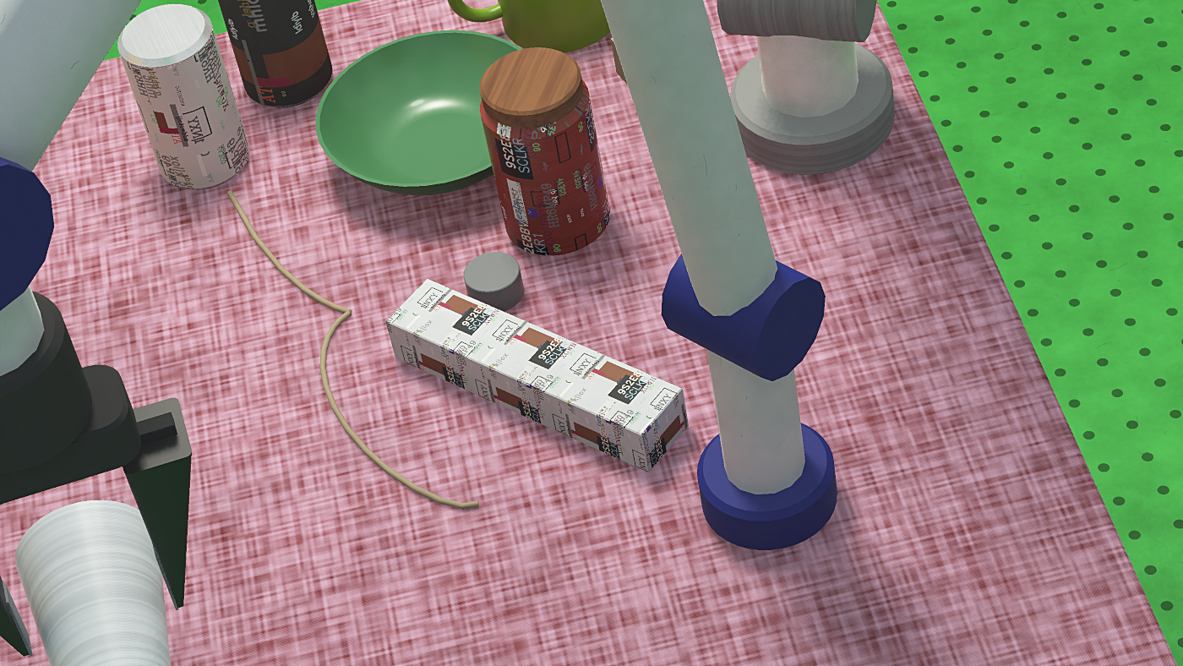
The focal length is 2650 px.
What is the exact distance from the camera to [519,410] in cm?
168.5

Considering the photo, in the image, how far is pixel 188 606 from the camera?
1616 mm

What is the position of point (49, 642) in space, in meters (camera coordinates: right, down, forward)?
(-0.236, 0.135, 1.155)

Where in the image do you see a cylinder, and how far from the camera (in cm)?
(494, 280), 174.7 cm

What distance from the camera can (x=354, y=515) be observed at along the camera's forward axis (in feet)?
5.41

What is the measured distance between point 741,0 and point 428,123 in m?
0.28

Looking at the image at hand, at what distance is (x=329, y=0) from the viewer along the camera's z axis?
336.5 cm

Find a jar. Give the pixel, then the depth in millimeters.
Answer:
(544, 151), 1711 millimeters

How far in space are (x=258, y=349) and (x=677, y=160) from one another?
0.49 metres

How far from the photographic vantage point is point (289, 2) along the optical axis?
1868 millimetres

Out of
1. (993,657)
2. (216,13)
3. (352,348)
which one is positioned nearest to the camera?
(993,657)

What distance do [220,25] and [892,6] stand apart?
849 mm

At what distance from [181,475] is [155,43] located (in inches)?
29.96

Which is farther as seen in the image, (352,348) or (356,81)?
(356,81)

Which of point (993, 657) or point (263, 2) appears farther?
point (263, 2)

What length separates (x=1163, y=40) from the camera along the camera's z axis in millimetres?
3096

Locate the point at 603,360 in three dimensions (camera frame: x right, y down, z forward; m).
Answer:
(0.008, 0.017, 1.662)

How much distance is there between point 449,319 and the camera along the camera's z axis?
5.597 ft

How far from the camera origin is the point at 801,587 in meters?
1.56
